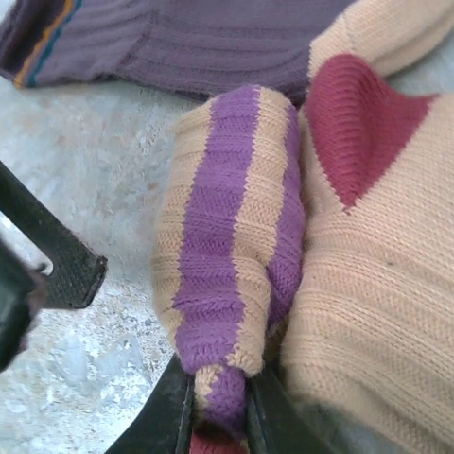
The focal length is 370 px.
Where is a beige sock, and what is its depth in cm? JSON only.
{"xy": [391, 33], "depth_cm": 11.0}
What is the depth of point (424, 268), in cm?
8.2
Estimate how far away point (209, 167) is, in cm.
9.4
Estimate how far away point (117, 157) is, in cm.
18.4
